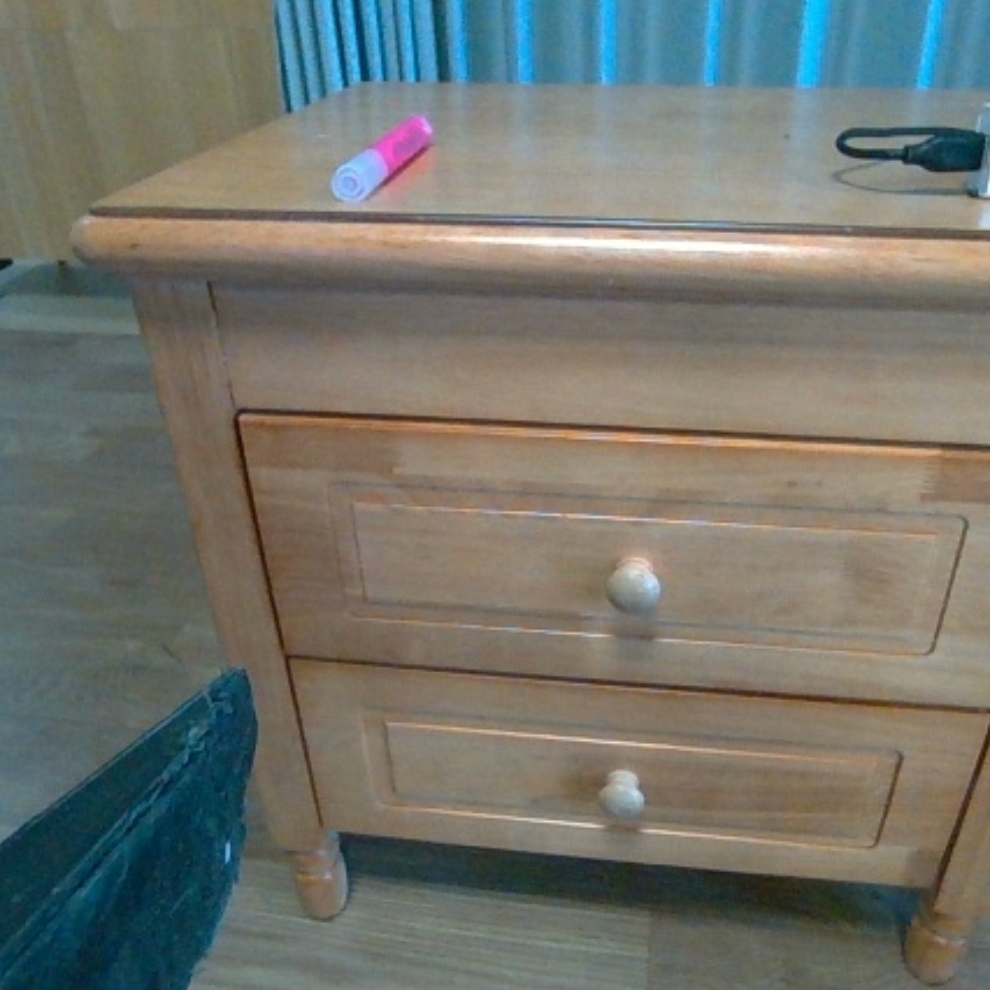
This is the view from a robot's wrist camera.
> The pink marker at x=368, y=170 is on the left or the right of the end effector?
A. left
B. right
A
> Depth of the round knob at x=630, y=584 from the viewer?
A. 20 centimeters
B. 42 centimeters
B
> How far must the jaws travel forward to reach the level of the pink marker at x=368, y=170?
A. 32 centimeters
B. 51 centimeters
A
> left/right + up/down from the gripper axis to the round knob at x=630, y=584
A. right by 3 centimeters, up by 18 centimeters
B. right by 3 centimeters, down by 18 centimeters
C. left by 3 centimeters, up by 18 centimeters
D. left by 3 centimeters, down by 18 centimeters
B
